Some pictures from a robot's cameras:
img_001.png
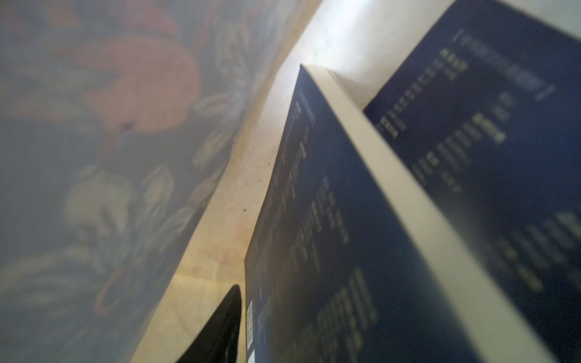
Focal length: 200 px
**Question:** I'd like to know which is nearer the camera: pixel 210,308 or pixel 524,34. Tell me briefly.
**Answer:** The nearer one is pixel 524,34.

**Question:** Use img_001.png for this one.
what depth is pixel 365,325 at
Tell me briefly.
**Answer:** The depth is 2.7 inches.

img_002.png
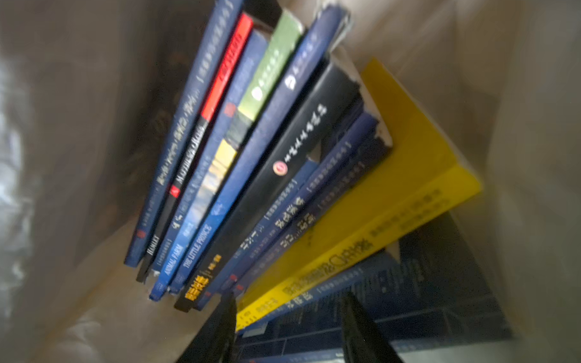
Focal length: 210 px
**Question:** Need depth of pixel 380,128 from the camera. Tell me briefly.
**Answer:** I'd estimate 3.4 inches.

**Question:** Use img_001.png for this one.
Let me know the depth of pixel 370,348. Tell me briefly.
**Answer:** Maybe 2.5 inches.

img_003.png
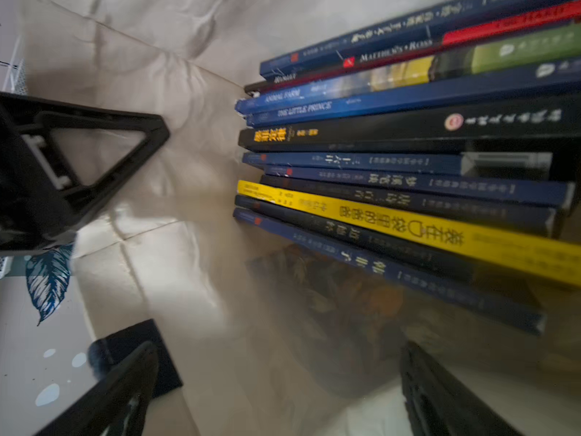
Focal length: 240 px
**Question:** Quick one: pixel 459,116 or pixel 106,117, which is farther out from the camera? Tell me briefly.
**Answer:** pixel 106,117

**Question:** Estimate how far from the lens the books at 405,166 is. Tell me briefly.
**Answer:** 5.1 inches.

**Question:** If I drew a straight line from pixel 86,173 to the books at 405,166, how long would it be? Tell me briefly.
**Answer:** That's roughly 6.8 inches.

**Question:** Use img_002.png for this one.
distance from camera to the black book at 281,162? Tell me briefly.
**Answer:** I'd estimate 3.7 inches.

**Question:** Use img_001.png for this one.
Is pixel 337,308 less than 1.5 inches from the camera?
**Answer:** no

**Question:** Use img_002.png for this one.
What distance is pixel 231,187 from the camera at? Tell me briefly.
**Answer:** I'd say 4.2 inches.

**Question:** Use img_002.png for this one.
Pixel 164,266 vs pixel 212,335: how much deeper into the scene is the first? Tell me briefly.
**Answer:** by 2.8 inches

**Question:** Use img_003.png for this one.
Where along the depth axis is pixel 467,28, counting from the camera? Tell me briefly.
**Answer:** 4.5 inches.

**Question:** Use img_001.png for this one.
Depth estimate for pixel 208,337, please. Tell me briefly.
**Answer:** That's 2.6 inches.

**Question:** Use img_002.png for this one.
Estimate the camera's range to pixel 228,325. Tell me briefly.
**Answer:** I'd estimate 3.1 inches.

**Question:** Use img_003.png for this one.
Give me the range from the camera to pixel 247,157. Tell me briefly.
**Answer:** About 7.8 inches.

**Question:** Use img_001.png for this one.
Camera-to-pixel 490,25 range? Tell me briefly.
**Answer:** The camera is 2.7 inches from pixel 490,25.

